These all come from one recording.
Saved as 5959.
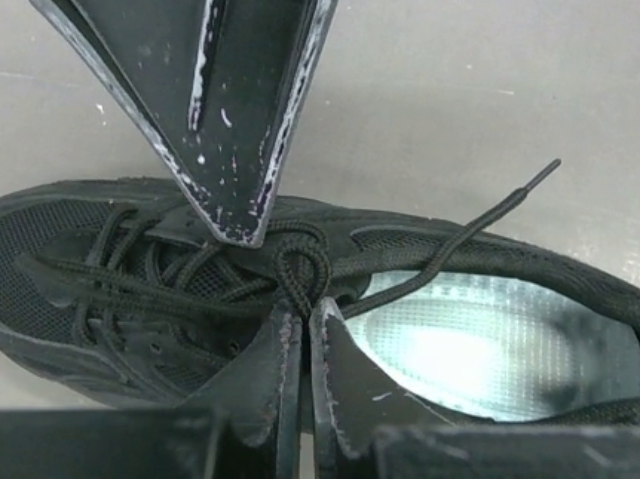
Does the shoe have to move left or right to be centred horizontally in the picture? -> right
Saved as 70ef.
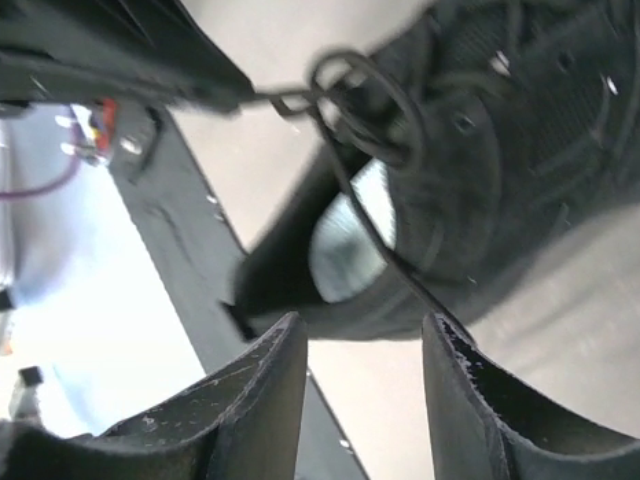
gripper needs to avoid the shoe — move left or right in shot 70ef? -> left
